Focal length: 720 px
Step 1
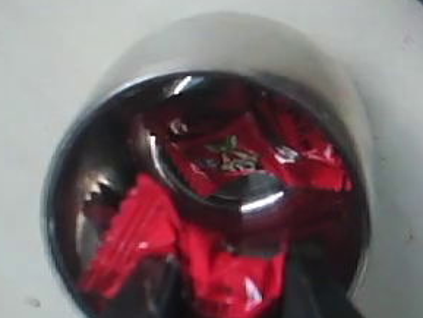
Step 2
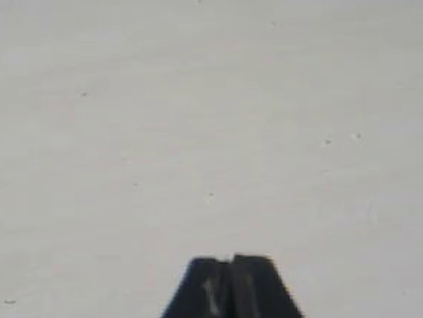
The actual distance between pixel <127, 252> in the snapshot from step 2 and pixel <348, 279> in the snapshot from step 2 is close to 11.2cm.
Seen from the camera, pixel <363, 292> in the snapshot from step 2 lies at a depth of 33.9cm.
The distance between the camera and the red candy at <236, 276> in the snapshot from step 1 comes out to 11.6cm.
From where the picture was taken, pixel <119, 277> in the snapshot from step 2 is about 36.1cm away.
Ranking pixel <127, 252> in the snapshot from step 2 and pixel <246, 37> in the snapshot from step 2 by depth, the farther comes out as pixel <246, 37> in the snapshot from step 2.
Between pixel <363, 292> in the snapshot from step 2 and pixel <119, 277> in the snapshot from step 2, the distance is 11.8cm.
